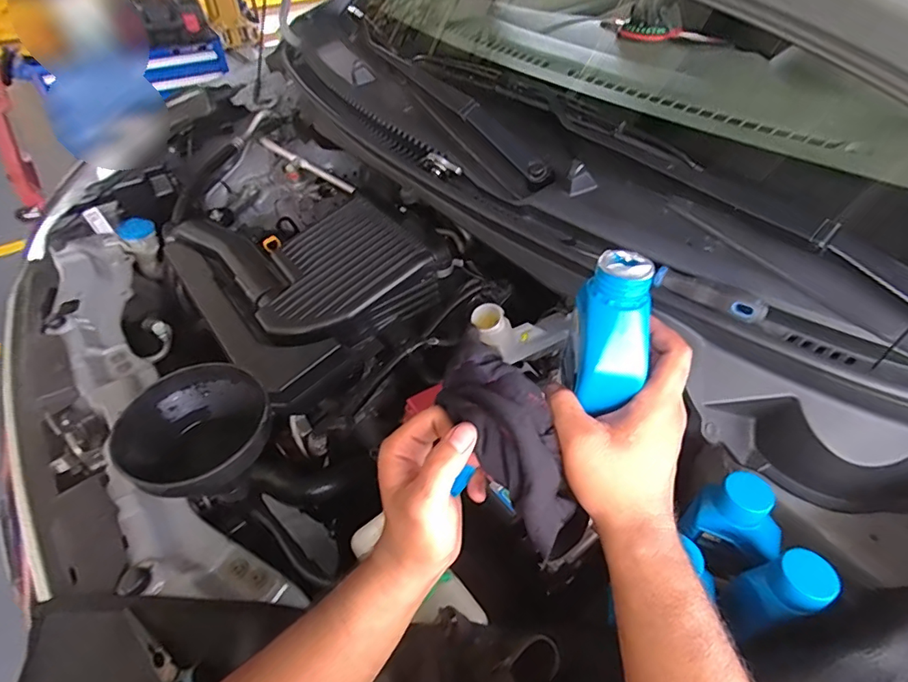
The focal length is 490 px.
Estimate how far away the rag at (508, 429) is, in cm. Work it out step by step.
Edge pixels: (455, 345), (581, 534)
Actual size: about 14.9 cm
Size in pixels = sqrt((581 - 455)^2 + (534 - 345)^2) = 227 px
Depth = focal length * actual size / size in pixels = 490 * 14.9 / 227 = 32.2 cm
